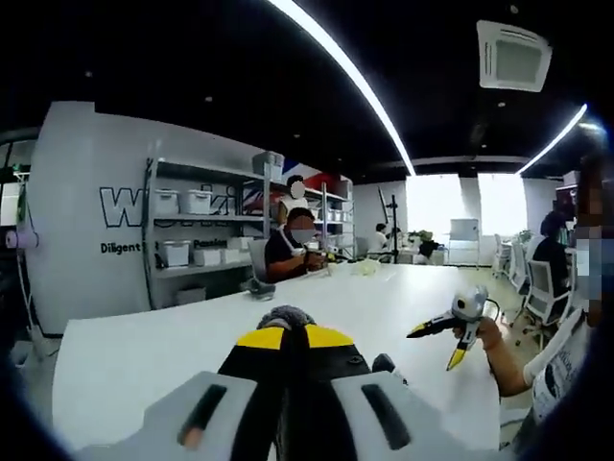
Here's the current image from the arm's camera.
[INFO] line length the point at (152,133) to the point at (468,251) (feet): 20.6
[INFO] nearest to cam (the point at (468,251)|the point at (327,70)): point at (327,70)
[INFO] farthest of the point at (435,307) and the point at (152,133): point at (152,133)
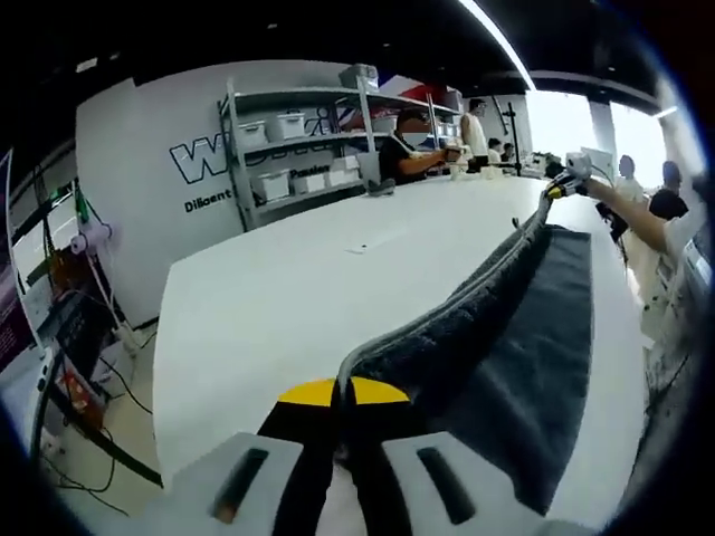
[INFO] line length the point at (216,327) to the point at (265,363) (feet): 0.5
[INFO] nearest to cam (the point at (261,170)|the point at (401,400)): point at (401,400)
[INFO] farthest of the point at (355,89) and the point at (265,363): point at (355,89)
